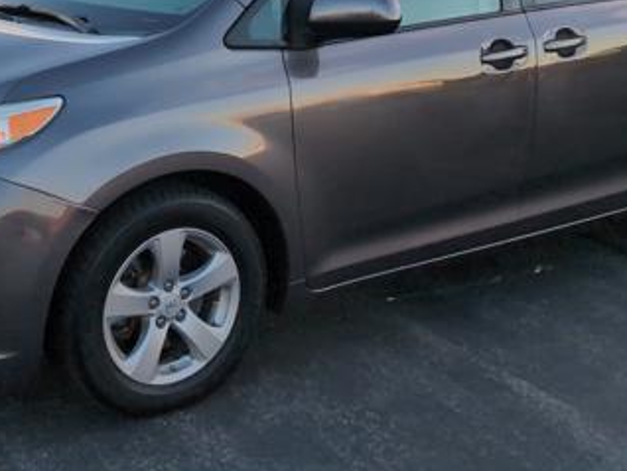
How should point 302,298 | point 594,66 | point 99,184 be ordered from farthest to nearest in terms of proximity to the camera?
point 594,66 → point 302,298 → point 99,184

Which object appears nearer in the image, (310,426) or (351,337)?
(310,426)

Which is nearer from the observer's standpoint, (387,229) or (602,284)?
(387,229)

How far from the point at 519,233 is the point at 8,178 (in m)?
2.11

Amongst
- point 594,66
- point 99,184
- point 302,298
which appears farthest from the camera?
point 594,66

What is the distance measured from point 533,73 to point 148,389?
1834 mm

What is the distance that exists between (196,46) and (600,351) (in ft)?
6.26

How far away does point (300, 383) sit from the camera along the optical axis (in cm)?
344

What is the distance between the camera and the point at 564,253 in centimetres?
487

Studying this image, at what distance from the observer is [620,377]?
3639 millimetres

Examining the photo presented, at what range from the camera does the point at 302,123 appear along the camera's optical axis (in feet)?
10.4

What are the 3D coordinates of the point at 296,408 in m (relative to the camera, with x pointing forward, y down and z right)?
(3.27, 0.55, -0.06)

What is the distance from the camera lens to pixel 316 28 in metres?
3.14

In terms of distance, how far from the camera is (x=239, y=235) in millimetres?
3108

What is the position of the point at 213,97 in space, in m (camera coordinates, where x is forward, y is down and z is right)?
(2.97, -0.41, -0.30)

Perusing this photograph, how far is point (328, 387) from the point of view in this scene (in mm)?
3424

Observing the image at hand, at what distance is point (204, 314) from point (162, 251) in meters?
0.33

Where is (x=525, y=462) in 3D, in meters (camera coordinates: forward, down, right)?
(3.05, 0.65, 0.61)

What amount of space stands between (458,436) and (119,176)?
130 centimetres

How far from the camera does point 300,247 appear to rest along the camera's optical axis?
10.8ft

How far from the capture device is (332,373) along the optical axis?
3.52 m

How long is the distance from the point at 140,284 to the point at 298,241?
55 centimetres

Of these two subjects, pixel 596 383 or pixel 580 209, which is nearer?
pixel 596 383
